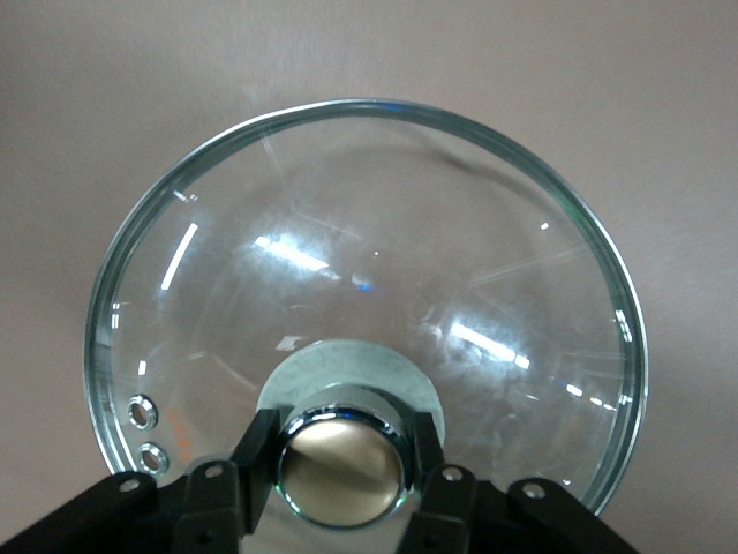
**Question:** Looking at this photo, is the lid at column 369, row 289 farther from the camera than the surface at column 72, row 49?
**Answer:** nope

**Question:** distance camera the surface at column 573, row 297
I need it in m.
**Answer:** ~0.187m

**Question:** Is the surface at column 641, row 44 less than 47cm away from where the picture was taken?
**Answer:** yep

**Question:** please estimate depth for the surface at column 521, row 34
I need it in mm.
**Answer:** ~211mm

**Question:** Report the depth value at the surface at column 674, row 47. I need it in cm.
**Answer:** ~20.7cm

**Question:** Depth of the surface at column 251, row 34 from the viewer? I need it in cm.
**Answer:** ~22.3cm

